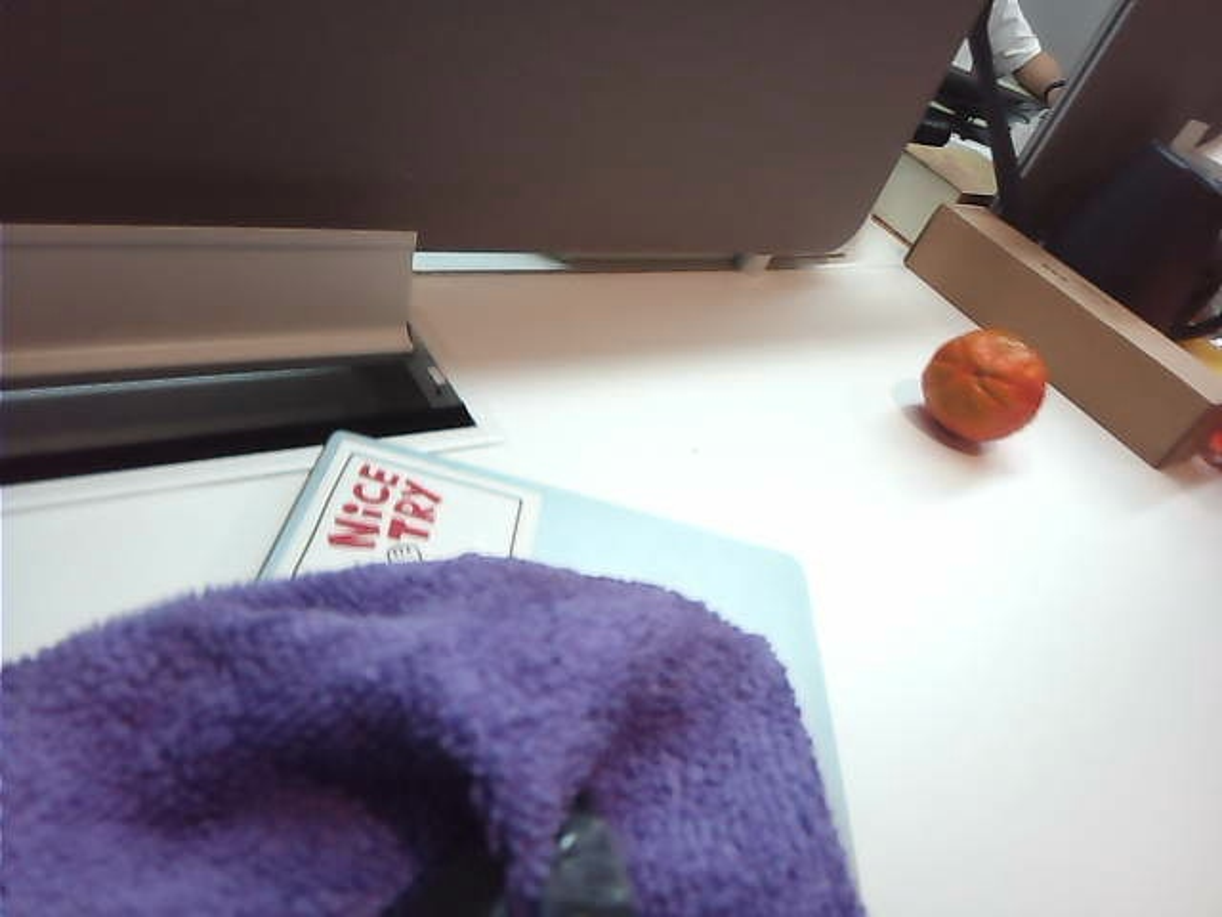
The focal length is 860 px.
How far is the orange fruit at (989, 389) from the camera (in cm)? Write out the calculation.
True span ≈ 7.3 cm
Endpoints: (944, 344), (1024, 424)
Apparent span = √((1024 − 944)² + (424 − 344)²) = 113 px
Depth = focal length × true span ÷ apparent span = 860 × 7.3 ÷ 113 = 55.6 cm
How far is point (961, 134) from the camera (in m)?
1.04
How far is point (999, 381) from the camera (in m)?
0.56
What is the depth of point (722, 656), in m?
0.12
